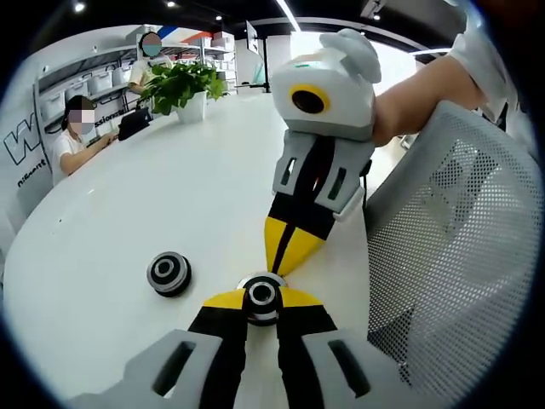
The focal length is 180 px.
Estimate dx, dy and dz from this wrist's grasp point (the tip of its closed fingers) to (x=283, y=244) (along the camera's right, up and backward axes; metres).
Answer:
(0.008, 0.028, -0.035)

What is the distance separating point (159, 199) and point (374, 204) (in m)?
0.312

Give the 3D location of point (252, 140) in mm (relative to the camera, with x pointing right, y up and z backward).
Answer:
(-42, 163, -414)

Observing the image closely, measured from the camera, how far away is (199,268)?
15.7 cm

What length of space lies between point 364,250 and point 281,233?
0.312ft

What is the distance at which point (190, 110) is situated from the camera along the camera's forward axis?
24.55 inches

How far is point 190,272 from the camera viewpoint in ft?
0.473

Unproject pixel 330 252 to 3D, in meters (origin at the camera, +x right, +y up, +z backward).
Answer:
(0.061, -0.045, -0.170)

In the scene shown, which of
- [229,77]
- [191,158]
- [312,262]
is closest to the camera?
[312,262]

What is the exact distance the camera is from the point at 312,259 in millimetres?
166

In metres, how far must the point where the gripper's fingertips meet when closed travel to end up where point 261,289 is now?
0.013

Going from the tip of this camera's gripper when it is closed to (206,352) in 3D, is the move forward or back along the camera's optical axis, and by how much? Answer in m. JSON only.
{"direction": "back", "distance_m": 0.068}

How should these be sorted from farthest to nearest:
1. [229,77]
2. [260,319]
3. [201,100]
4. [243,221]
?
[229,77]
[201,100]
[243,221]
[260,319]

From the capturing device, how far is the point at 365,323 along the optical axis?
0.366 ft

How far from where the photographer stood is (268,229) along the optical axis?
15.7cm

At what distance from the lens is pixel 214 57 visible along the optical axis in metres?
2.991

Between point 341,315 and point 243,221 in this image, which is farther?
point 243,221

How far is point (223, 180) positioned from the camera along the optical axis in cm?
27.5

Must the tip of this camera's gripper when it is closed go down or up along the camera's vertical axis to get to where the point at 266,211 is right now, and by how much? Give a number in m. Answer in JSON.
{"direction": "up", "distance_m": 0.053}

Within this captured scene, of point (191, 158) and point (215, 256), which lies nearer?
point (215, 256)

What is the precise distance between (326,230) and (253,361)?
4.67 inches

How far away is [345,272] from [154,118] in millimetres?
1512

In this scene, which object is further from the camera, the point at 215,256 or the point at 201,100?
the point at 201,100

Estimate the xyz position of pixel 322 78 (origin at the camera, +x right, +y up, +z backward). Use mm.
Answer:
(29, 71, -78)

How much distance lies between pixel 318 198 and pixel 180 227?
6.34 inches

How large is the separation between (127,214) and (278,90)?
0.273 metres

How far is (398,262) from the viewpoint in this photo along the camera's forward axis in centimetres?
14.8
